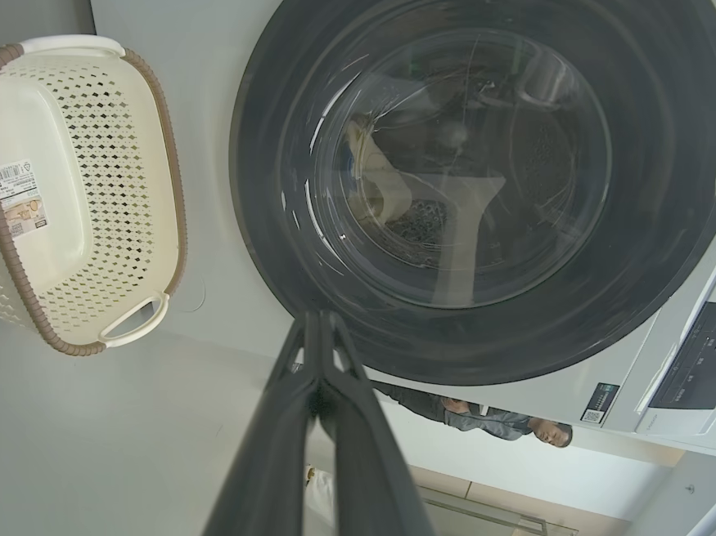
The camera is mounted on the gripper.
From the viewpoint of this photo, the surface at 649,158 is 379 mm away.
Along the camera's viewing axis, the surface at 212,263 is 537 mm out.
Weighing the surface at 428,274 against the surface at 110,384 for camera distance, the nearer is the surface at 428,274.
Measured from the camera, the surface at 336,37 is 377 mm away.
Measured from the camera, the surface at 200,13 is 403 mm away.
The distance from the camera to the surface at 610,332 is 424 mm.
